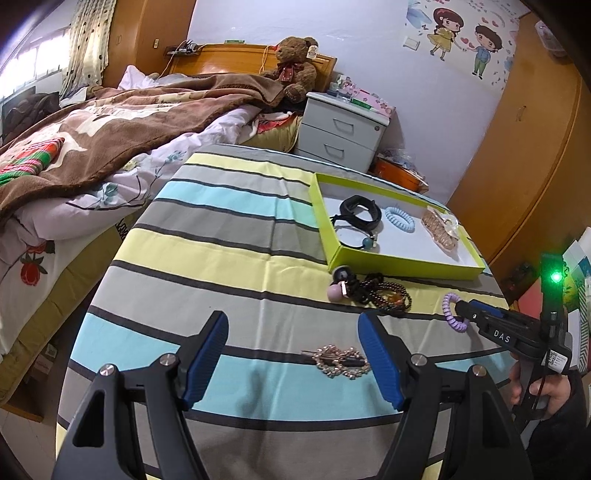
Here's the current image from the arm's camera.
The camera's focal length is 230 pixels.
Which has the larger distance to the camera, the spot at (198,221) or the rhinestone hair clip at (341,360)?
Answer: The spot at (198,221)
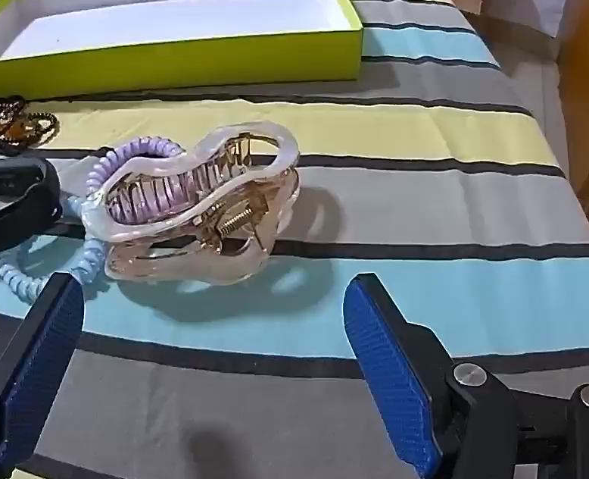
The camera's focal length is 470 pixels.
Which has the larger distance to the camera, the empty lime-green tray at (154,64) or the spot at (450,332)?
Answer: The empty lime-green tray at (154,64)
